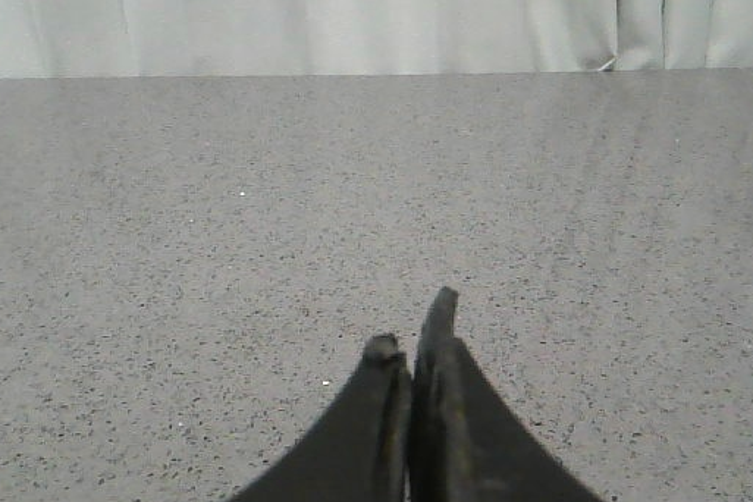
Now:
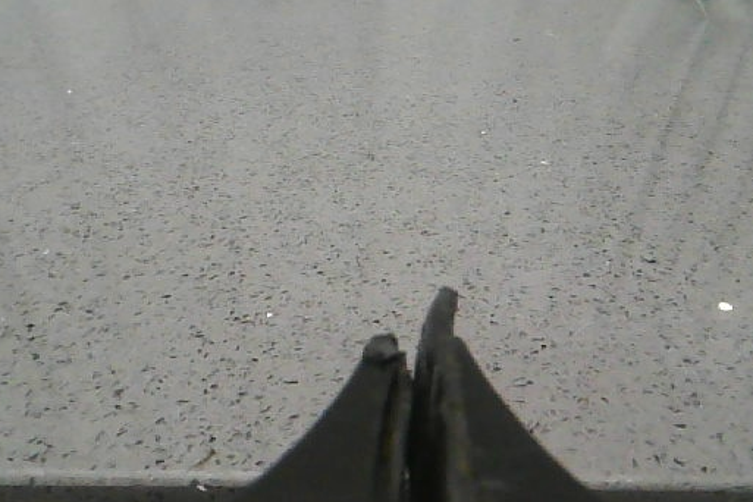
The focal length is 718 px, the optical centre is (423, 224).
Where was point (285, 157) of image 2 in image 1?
[231, 317]
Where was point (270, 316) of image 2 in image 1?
out of view
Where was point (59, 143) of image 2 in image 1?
[23, 313]
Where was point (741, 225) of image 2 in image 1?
[614, 373]
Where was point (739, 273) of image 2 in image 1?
[607, 431]
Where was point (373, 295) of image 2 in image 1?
hidden
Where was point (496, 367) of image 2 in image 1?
out of view
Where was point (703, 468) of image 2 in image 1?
out of view
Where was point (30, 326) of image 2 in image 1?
out of view
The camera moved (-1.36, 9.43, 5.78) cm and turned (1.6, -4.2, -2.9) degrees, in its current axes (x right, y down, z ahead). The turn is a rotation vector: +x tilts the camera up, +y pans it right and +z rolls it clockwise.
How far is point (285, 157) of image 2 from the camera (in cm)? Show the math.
Match in image 1: (231, 317)
Lens distortion: small
Corrected for the turn = (231, 317) rotated by (-1.6, 4.2, 2.9) degrees = (281, 327)
Shift in y = 327 − 157 = 170 px
Pixels from centre = 327 − 224 = 103 px
Depth = (focal length × move down − pixels from centre × move ahead) ÷ shift = (718 × 9.43 − 103 × 5.78) ÷ 170 = (6770.74 − 595.34) ÷ 170 = 6175.4 ÷ 170 = 36.3 cm
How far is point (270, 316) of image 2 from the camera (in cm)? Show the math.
Match in image 1: out of view, so can't triangulate
Depth by eye ≈ 24.7 cm
